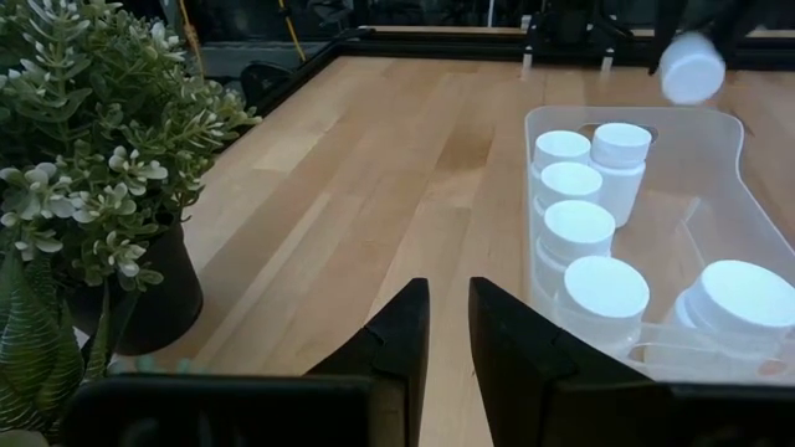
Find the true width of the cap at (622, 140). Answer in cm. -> 3.6 centimeters
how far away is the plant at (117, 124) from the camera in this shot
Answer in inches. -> 6.4 inches
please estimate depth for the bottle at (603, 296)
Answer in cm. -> 17.8 centimeters
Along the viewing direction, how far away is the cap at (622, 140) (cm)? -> 27.2 centimeters
